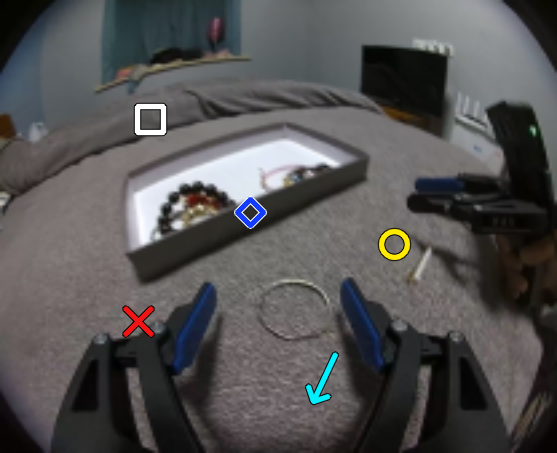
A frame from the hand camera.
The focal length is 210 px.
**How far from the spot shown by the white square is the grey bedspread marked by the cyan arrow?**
0.744 meters.

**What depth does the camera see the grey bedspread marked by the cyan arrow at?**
0.088 meters.

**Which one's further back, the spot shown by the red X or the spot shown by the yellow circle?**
The spot shown by the yellow circle.

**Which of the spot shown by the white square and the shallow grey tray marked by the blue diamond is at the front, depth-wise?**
The shallow grey tray marked by the blue diamond.

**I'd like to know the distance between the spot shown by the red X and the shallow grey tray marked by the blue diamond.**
0.131 meters.

